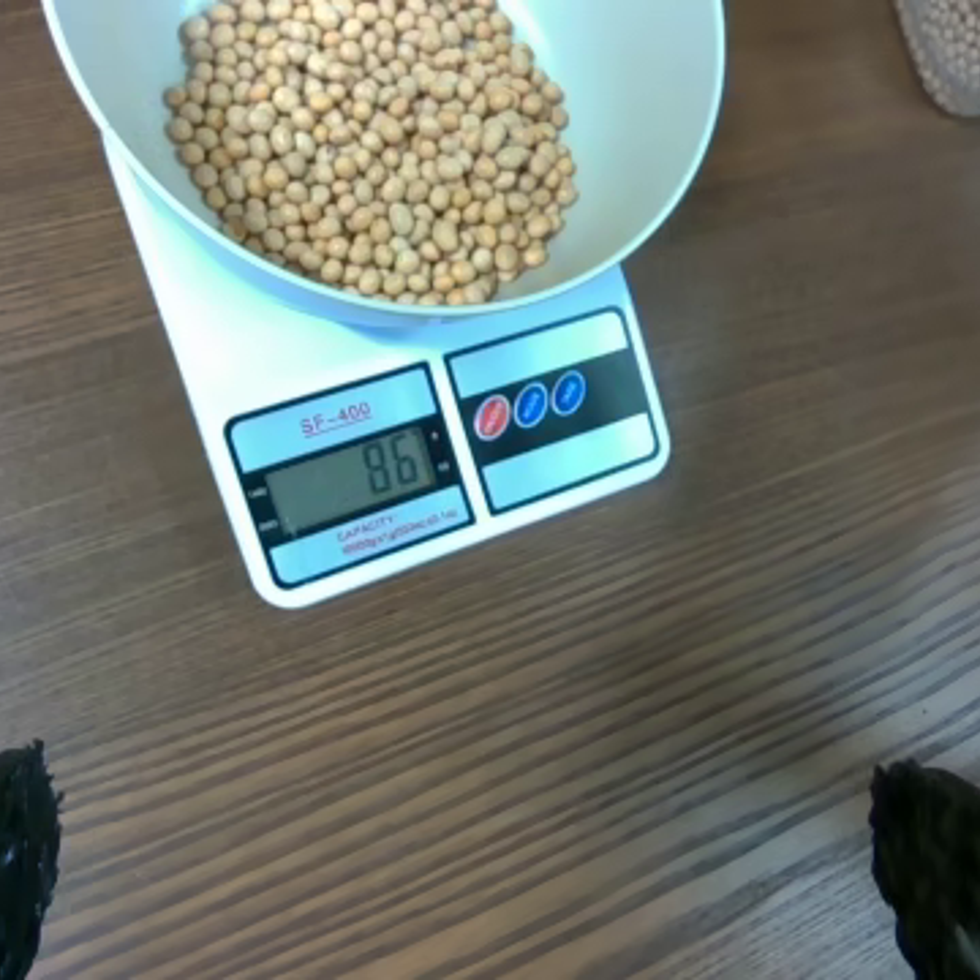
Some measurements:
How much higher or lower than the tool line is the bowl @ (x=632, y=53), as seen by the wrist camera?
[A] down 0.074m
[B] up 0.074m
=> B
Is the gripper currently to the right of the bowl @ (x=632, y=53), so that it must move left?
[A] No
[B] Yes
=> A
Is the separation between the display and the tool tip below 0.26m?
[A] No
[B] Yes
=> B
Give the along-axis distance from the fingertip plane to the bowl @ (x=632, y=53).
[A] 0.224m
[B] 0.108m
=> A
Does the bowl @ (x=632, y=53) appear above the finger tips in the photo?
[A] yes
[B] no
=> A
